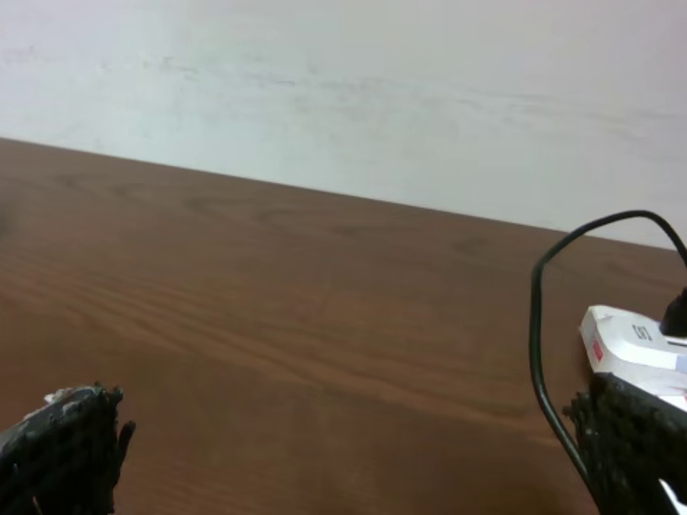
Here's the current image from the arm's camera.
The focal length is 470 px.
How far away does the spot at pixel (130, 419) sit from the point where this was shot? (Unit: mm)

Relative to the camera, the spot at pixel (130, 419) sits at a depth of 300 mm.

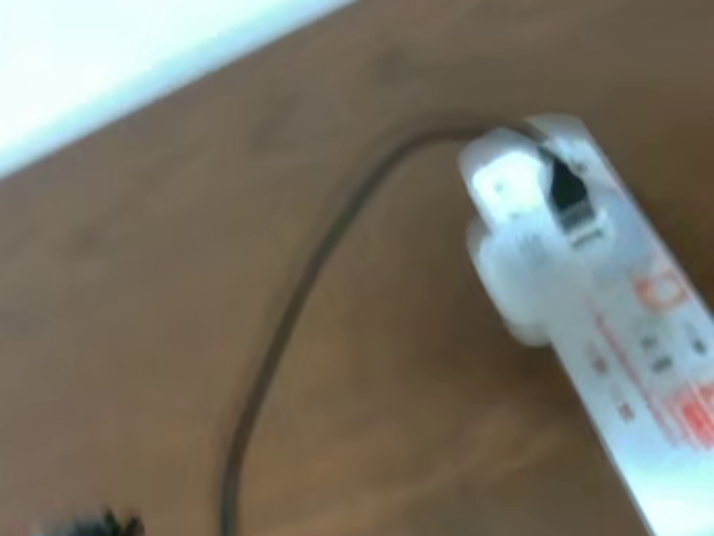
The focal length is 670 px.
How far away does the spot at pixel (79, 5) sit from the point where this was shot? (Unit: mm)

Relative to the camera, the spot at pixel (79, 5) sits at a depth of 466 mm.

